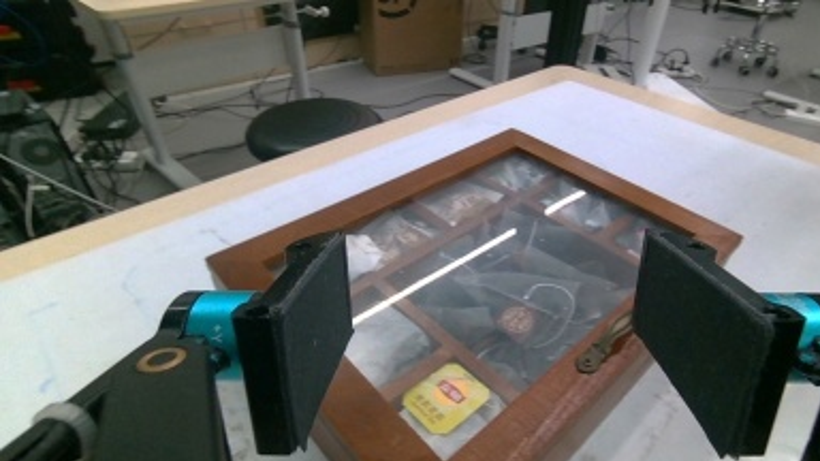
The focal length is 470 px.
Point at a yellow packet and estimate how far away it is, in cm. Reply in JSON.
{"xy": [445, 400], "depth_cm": 20.2}
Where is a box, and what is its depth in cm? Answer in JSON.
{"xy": [411, 26], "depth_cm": 252.0}
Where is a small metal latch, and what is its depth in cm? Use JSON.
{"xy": [592, 357], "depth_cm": 21.3}
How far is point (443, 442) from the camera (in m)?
0.186
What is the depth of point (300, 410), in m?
0.083
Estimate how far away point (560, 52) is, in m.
1.462
